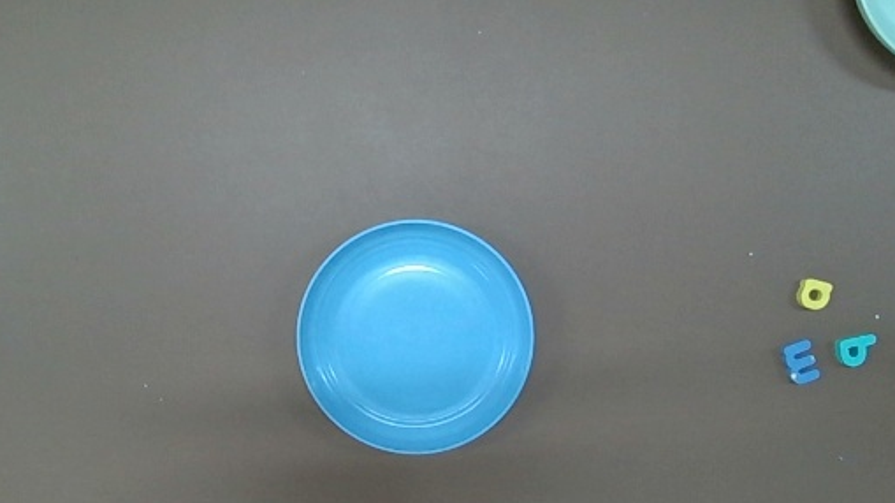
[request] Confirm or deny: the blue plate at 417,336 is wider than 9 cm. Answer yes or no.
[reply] Yes
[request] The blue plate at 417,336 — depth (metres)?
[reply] 0.583 m
